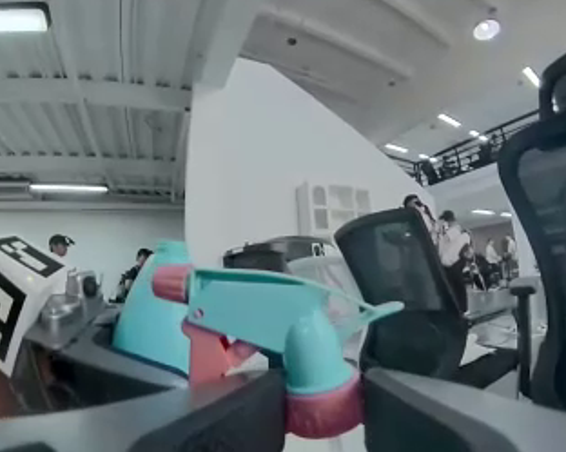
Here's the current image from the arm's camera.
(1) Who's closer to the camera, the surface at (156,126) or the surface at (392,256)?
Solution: surface at (392,256)
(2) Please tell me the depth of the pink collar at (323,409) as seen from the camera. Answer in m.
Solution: 0.09
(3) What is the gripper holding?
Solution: A turquoise and pink spray nozzle
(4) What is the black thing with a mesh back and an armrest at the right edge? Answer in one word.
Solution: Chair
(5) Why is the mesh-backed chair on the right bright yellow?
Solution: The mesh-backed chair on the right is black, not yellow.
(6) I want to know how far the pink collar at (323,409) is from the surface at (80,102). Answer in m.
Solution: 3.05
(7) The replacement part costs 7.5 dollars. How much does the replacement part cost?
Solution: The replacement part costs 7.5 dollars.
